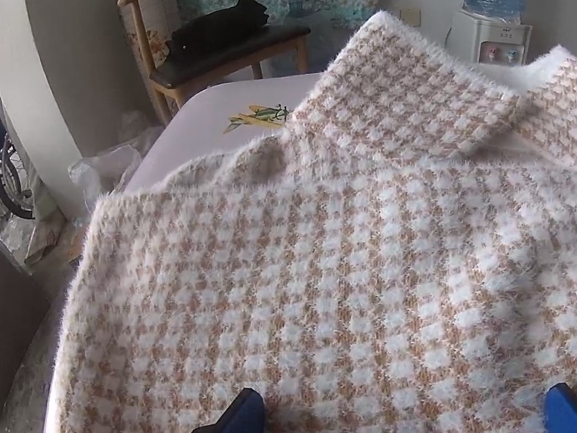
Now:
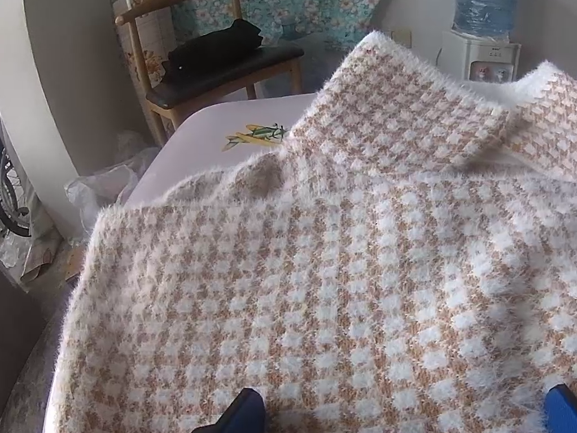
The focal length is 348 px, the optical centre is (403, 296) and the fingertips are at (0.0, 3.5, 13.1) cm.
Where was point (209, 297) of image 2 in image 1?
[208, 287]
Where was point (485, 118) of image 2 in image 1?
[495, 103]
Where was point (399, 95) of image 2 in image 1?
[406, 78]
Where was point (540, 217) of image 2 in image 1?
[549, 209]
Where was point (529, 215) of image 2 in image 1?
[538, 207]
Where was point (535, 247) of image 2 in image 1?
[543, 242]
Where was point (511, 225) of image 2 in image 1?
[519, 217]
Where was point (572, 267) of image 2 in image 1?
out of view
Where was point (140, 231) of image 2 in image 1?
[139, 219]
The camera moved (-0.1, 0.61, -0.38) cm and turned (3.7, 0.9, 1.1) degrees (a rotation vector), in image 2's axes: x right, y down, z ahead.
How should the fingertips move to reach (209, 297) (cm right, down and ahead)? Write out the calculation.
In image 1: (208, 287)
Lens distortion: noticeable, but triangulation still works here
Corrected for the turn = (208, 287) rotated by (-3.7, -0.9, -1.1) degrees = (201, 313)
Shift in y = 313 - 297 = 16 px
Pixels from centre = 313 - 296 = 17 px
Depth = (focal length * move down - pixels from centre * move ahead) / shift = (348 * 0.61 - 17 * (-0.38)) / 16 = (212.28 - (-6.46)) / 16 = 218.74 / 16 = 13.7 cm
Right of the camera: about -8.6 cm
Down from the camera: about 0.0 cm
Offset = (right, down, depth) - fingertips = (-8.6, 0.0, 13.7) - (0.0, 3.5, 13.1) = (-8.6, -3.5, 0.6) cm
Would the fingertips close on that exact spot? no
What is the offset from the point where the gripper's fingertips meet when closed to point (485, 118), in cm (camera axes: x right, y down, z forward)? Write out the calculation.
In image 1: (495, 103)
Lens distortion: too large to triangulate
Estimated depth: about 20.5 cm
Right of the camera: about 5.5 cm
Down from the camera: about -11.8 cm
Offset = (right, down, depth) - fingertips = (5.5, -11.8, 20.5) - (0.0, 3.5, 13.1) = (5.5, -15.3, 7.4) cm
Would the fingertips close on that exact spot? no
